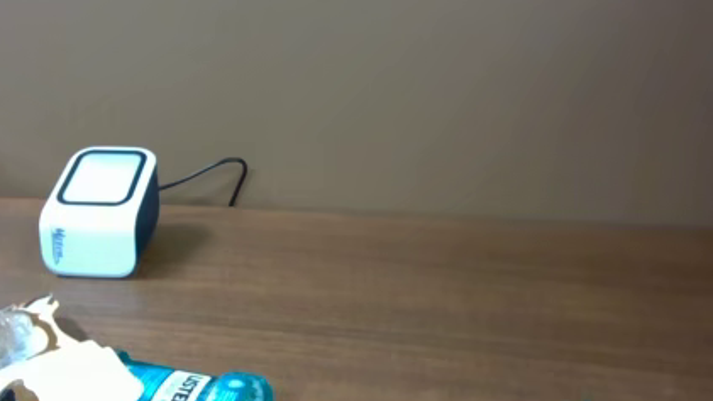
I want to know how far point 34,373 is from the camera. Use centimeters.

The camera is 27.6 centimeters from point 34,373.

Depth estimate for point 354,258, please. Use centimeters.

Looks like 53.3 centimeters.

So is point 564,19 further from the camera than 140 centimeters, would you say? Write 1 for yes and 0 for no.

0

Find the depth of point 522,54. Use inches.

The depth is 22.3 inches.

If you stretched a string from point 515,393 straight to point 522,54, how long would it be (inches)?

13.2 inches or so.

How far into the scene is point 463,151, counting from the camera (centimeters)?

I'd estimate 60.6 centimeters.

